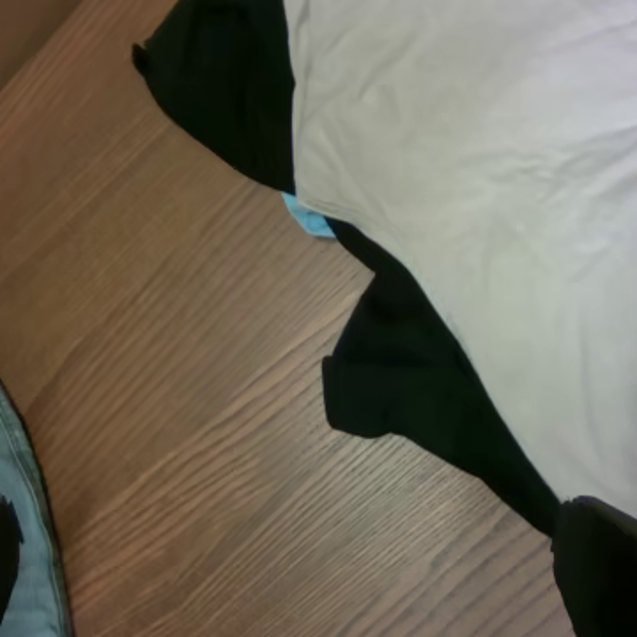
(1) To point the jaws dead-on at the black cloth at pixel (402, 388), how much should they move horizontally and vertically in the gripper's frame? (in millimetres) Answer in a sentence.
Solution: The sideways and vertical offset from the gripper's axis to the black cloth at pixel (402, 388) is 69 millimetres to the right and 112 millimetres down.
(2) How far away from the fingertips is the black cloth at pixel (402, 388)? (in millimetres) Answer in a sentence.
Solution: The straight-line distance between the gripper tips and the black cloth at pixel (402, 388) is 261 millimetres.
